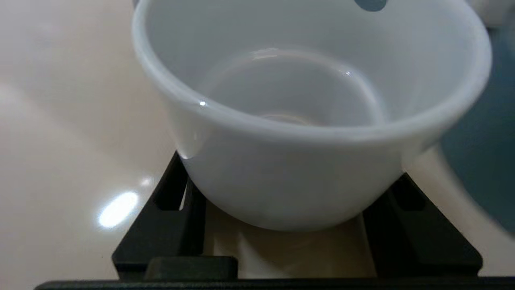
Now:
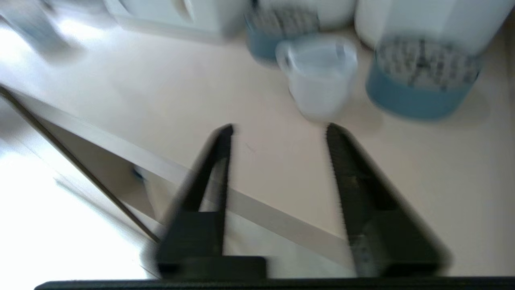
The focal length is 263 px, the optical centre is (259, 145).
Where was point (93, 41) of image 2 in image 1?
out of view
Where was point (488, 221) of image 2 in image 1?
out of view
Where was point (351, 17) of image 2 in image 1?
out of view
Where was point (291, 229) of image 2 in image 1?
out of view
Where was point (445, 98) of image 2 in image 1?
out of view
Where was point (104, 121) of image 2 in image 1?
out of view
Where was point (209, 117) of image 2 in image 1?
out of view
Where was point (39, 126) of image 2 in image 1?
out of view
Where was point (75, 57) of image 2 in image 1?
out of view
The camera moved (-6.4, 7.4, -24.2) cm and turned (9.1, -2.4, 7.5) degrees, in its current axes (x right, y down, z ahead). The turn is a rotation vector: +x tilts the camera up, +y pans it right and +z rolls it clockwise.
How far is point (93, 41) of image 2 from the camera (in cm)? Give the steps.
Match in image 1: out of view, so can't triangulate
Estimated depth ≈ 56.4 cm
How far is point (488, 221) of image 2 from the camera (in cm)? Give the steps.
Match in image 1: out of view, so can't triangulate
Estimated depth ≈ 24.1 cm
